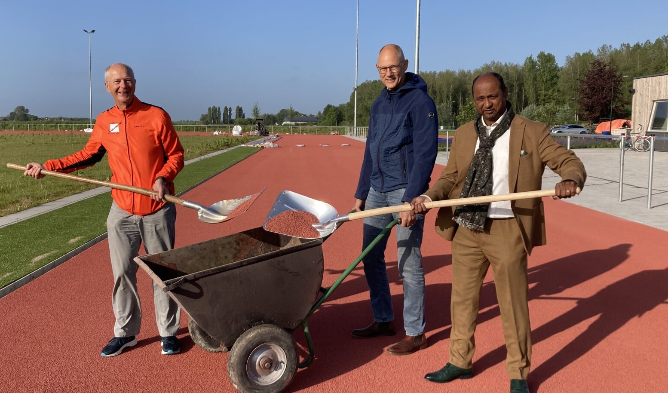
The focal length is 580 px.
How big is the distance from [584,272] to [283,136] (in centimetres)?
5719

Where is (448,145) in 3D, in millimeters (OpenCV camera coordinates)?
(6026, -2714, 30857)

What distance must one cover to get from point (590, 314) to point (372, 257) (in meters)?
2.23

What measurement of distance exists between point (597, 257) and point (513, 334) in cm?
443

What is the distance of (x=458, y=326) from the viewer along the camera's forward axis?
390 cm

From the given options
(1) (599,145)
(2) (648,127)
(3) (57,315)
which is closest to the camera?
(3) (57,315)

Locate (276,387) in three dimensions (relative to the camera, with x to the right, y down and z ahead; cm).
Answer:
(-37, 123, 368)

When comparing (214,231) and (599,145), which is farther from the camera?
(599,145)

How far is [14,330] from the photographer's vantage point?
477cm

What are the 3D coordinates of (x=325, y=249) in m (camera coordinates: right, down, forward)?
(-0.13, 0.74, 8.07)

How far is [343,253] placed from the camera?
7.87 meters

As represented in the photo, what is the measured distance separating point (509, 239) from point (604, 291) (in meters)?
3.08

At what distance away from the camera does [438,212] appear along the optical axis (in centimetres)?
385

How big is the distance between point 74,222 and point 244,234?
6.62 meters

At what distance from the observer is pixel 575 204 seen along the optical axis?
12037mm

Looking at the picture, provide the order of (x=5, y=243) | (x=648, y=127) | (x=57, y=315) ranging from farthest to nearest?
(x=648, y=127), (x=5, y=243), (x=57, y=315)

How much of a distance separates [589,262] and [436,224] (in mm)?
4122

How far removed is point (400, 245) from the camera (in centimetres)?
431

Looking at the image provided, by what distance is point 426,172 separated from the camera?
4090 millimetres

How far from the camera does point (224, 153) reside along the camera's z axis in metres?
31.4

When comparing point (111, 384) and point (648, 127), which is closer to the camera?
point (111, 384)

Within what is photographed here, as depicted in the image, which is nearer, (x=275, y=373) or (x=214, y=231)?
(x=275, y=373)

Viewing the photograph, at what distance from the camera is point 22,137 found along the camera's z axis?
53.6 metres
